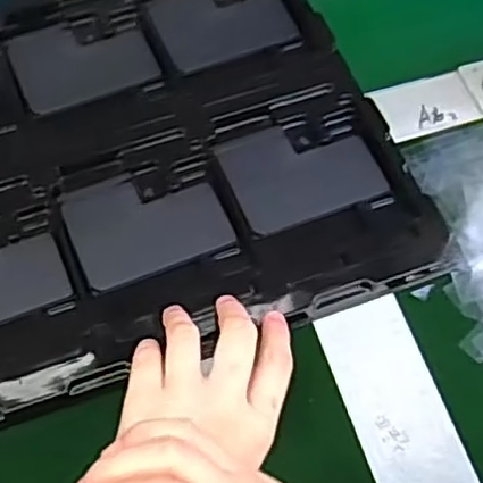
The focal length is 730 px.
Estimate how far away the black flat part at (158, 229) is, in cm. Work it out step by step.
Edge pixels: (73, 247), (217, 197)
Real size ≈ 9.0 cm
Apparent size = sqrt((217 - 73)^2 + (247 - 197)^2) = 152 px
Depth = focal length * real size / apparent size = 730 * 9.0 / 152 = 43.2 cm
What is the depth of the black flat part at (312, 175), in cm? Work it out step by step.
Edge pixels: (234, 194), (368, 148)
Real size ≈ 8.7 cm
Apparent size = sqrt((368 - 234)^2 + (194 - 148)^2) = 142 px
Depth = focal length * real size / apparent size = 730 * 8.7 / 142 = 44.7 cm
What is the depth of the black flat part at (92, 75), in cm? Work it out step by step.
Edge pixels: (17, 81), (146, 41)
Real size ≈ 9.1 cm
Apparent size = sqrt((146 - 17)^2 + (81 - 41)^2) = 135 px
Depth = focal length * real size / apparent size = 730 * 9.1 / 135 = 49.2 cm
